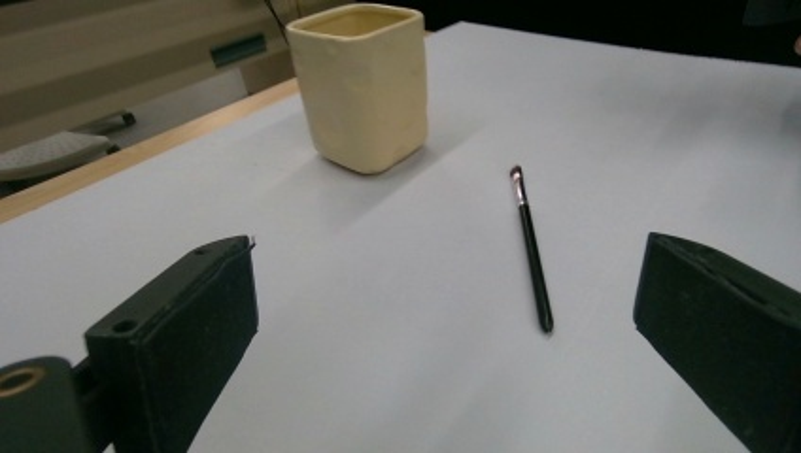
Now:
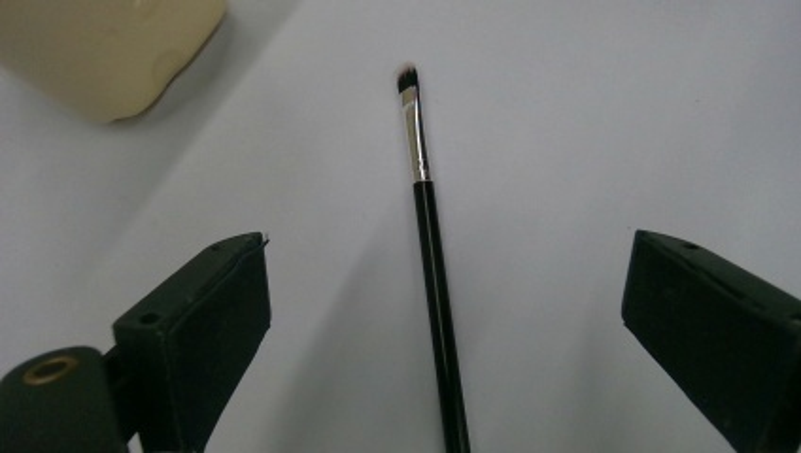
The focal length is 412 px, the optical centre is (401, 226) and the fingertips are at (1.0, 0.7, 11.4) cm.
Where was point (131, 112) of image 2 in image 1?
[377, 169]
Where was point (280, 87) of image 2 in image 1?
[448, 171]
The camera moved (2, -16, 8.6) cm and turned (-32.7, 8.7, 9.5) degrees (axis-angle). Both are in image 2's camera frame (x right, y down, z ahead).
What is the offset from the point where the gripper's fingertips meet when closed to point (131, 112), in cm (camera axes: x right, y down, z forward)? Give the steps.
Match in image 1: (377, 169)
Lens distortion: small
Corrected for the turn = (377, 169) rotated by (32.7, -8.7, -9.5) degrees = (258, -118)
Shift in y = -118 - 112 = -230 px
Pixels from centre = -118 - 226 = -344 px
Depth = (focal length * move down - pixels from centre * move ahead) / shift = (412 * (-16) - (-344) * 8.6) / (-230) = (-6592 - (-2958.4)) / (-230) = -3633.6 / (-230) = 15.8 cm
Right of the camera = (x - centre x) * depth / focal length = (131 - 401) * 15.8 / 412 = -10.4 cm
Down from the camera = (y - centre y) * depth / focal length = (112 - 226) * 15.8 / 412 = -4.4 cm
From the fingertips = (right, down, depth) - fingertips = (-10.4, -4.4, 15.8) - (1.0, 0.7, 11.4) = (-11.4, -5.1, 4.4) cm
Between the fingers? no
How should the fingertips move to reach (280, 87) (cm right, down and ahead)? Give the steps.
Match in image 1: (448, 171)
Lens distortion: small
Corrected for the turn = (448, 171) rotated by (32.7, -8.7, -9.5) degrees = (352, -126)
Shift in y = -126 - 87 = -213 px
Pixels from centre = -126 - 226 = -352 px
Depth = (focal length * move down - pixels from centre * move ahead) / shift = (412 * (-16) - (-352) * 8.6) / (-213) = (-6592 - (-3027.2)) / (-213) = -3564.8 / (-213) = 16.7 cm
Right of the camera = (x - centre x) * depth / focal length = (280 - 401) * 16.7 / 412 = -4.9 cm
Down from the camera = (y - centre y) * depth / focal length = (87 - 226) * 16.7 / 412 = -5.6 cm
From the fingertips = (right, down, depth) - fingertips = (-4.9, -5.6, 16.7) - (1.0, 0.7, 11.4) = (-5.9, -6.3, 5.3) cm
Between the fingers? no
